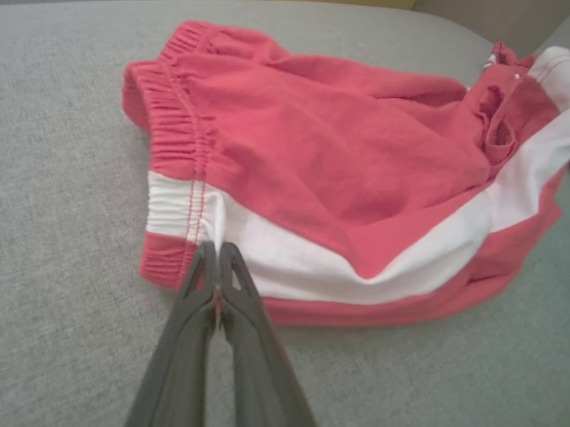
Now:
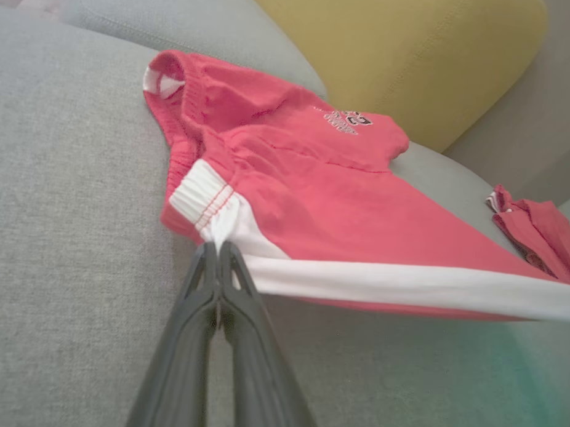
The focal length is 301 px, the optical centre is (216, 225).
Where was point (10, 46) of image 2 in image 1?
out of view
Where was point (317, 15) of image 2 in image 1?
out of view
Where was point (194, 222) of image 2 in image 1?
moved
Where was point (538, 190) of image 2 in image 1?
[532, 23]
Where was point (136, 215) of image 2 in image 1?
out of view
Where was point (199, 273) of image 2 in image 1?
on the gripper
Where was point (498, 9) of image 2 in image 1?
out of view
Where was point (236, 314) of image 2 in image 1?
on the gripper
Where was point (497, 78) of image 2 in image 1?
out of view
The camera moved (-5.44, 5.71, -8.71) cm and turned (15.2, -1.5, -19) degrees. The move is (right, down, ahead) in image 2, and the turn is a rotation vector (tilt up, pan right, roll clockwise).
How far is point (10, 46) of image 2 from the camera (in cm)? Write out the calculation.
In image 1: out of view, so can't triangulate
Estimated depth ≈ 23.3 cm
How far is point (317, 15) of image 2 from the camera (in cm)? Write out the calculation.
In image 1: out of view, so can't triangulate
Estimated depth ≈ 81.9 cm
